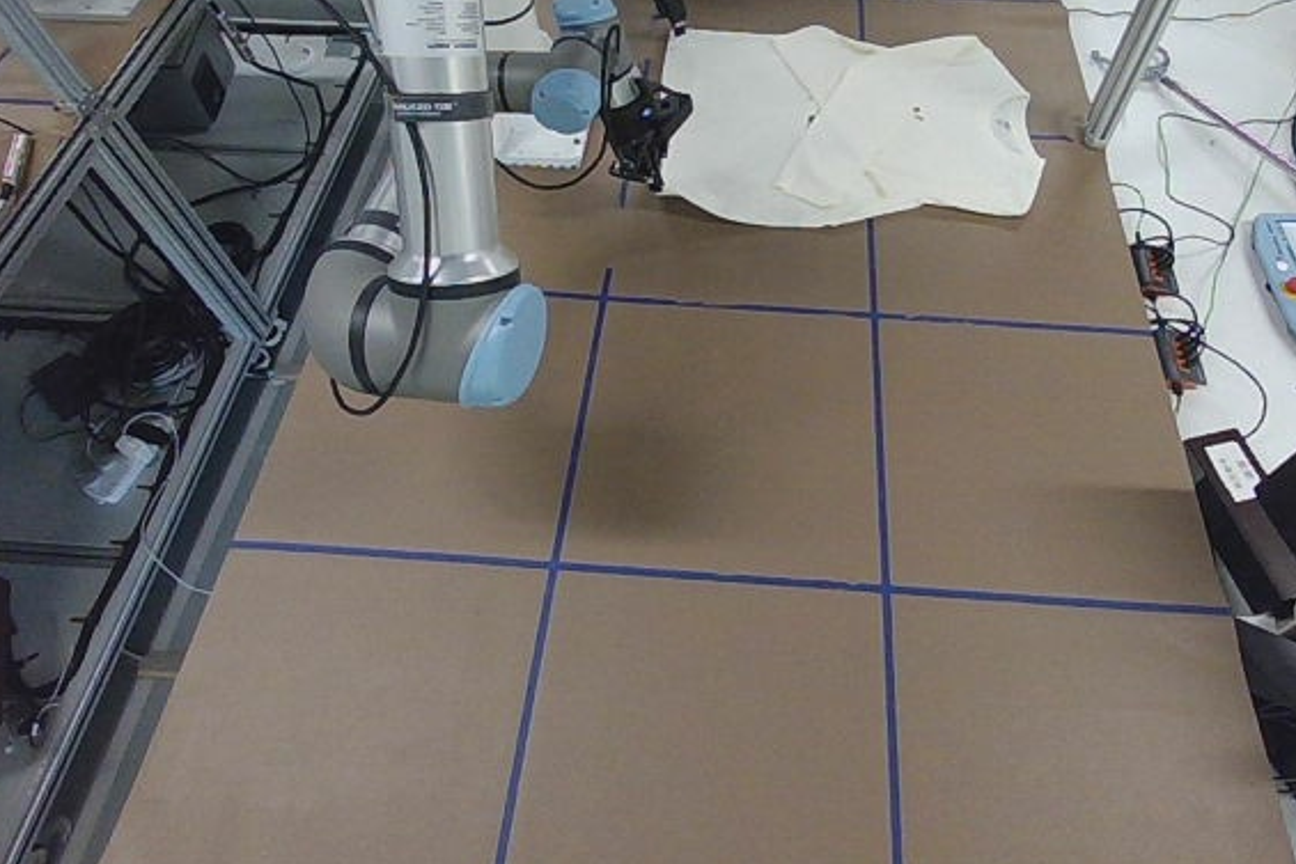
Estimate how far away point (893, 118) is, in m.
1.47
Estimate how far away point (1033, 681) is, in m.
0.95
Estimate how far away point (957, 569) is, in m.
1.02
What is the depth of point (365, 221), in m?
0.86
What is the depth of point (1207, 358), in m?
1.31
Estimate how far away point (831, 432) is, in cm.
112.9
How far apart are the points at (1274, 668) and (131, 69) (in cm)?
209.6
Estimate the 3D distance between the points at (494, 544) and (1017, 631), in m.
0.63
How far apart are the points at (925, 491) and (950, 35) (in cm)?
92.9
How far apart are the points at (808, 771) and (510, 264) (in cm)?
61.3
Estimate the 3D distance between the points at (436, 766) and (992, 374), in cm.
83.8
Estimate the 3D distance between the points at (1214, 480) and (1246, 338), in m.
0.34
